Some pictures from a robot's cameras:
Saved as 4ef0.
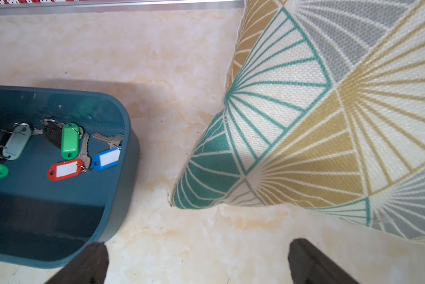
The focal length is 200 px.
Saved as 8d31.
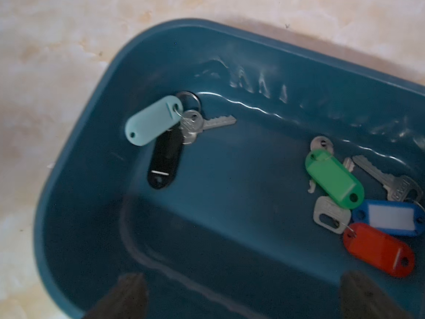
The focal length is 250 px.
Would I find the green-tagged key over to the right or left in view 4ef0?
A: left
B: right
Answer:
A
